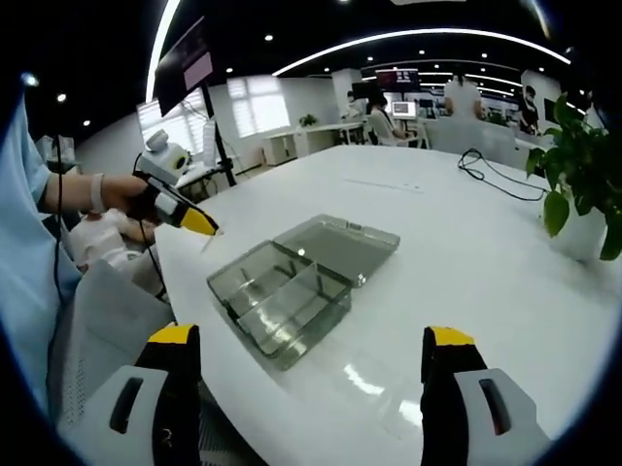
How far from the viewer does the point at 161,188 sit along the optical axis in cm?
22.7

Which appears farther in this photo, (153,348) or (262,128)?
(262,128)

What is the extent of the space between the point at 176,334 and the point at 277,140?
4889mm

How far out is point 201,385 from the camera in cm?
16.3

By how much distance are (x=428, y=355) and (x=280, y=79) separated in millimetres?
6020

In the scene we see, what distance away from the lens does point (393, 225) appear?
1.186 ft

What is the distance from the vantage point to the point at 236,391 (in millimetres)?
158

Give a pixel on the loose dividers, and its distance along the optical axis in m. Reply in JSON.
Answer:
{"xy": [374, 382], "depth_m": 0.150}

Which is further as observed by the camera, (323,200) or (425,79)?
(425,79)

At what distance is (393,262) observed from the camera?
0.282 metres

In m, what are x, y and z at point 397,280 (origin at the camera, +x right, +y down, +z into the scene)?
(0.115, 0.057, 0.253)

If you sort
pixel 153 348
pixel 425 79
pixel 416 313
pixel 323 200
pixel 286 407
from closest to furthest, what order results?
pixel 153 348 < pixel 286 407 < pixel 416 313 < pixel 323 200 < pixel 425 79

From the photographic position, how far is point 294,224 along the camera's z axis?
0.434 metres

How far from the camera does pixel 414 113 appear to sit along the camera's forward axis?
79.88 inches

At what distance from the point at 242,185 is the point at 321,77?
20.009 feet

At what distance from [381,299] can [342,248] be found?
9.5cm

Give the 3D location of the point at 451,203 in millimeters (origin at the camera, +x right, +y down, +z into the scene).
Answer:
(321, -79, 390)

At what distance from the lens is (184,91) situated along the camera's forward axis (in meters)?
0.656

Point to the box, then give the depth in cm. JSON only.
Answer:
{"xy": [283, 292], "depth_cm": 21.6}
